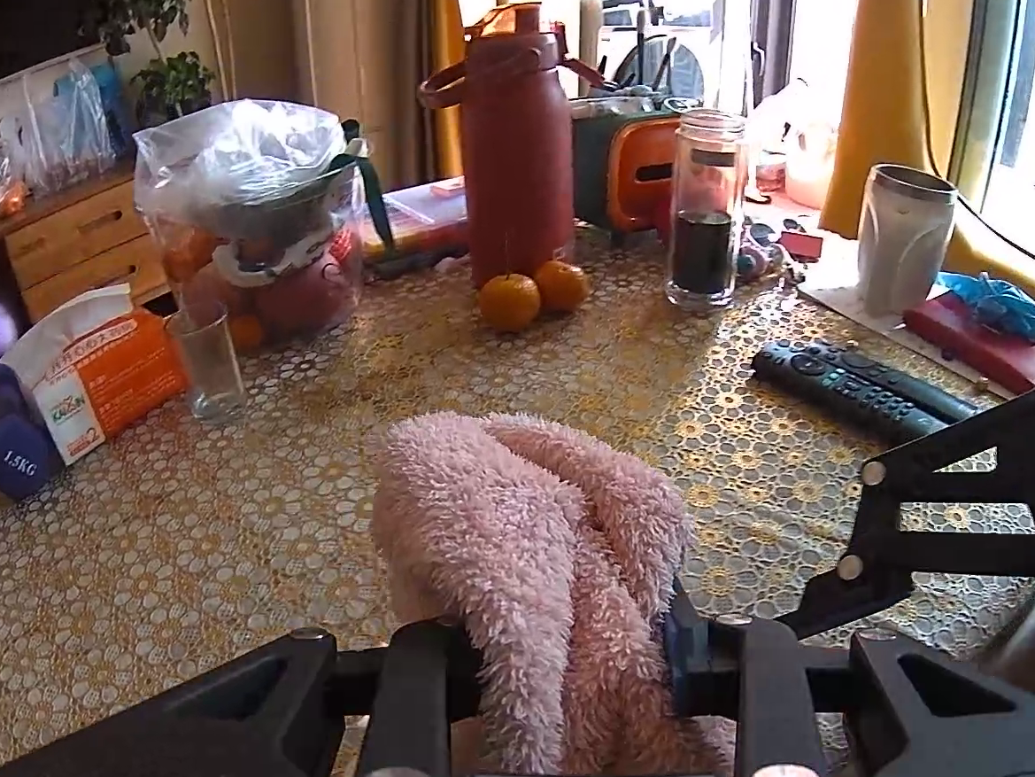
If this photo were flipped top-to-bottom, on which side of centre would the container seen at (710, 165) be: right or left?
Right
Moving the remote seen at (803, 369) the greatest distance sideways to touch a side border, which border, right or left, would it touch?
Left
